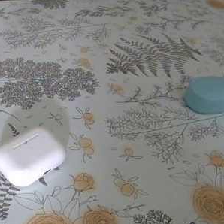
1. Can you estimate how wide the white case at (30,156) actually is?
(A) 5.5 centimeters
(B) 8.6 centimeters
A
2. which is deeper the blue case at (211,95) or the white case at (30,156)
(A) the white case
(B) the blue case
B
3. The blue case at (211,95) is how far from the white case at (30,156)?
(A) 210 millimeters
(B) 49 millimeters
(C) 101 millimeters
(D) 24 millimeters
A
